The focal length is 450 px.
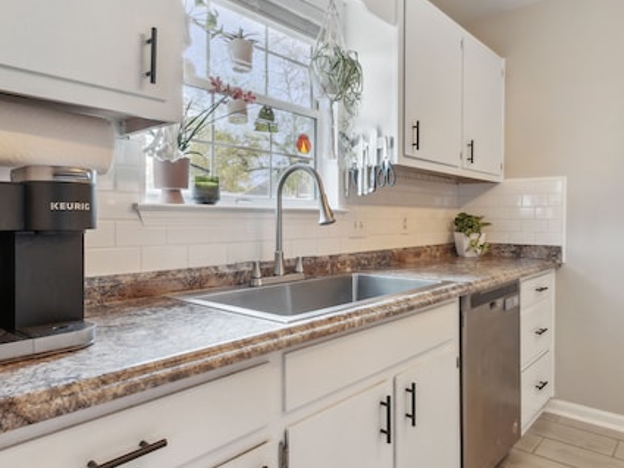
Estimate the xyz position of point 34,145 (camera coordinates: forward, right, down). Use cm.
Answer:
(98, -57, -19)

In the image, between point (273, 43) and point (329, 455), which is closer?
point (329, 455)

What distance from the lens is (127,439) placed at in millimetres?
787

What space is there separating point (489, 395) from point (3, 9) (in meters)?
1.95

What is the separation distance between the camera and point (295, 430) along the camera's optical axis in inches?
42.1

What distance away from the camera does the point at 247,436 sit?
3.19ft

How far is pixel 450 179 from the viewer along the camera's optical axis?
2.91m

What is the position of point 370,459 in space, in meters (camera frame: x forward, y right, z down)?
(1.28, 0.17, 0.64)

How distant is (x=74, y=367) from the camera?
0.77 m

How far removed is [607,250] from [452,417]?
5.00 ft

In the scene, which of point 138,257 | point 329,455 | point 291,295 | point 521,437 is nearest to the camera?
point 329,455

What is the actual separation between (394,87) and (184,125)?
2.96 feet

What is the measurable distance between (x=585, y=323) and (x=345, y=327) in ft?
6.77

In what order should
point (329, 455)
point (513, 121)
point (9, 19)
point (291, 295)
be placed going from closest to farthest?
1. point (9, 19)
2. point (329, 455)
3. point (291, 295)
4. point (513, 121)

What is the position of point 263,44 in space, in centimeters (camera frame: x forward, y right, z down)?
(197, -21, -84)

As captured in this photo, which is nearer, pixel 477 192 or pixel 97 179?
pixel 97 179

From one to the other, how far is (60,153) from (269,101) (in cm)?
109

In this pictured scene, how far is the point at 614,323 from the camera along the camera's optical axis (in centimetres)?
241

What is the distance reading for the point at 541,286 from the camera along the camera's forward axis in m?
2.42

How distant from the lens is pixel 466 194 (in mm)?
2983

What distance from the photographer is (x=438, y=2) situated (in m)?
2.71

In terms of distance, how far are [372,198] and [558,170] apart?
4.06 feet

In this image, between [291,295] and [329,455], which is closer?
[329,455]
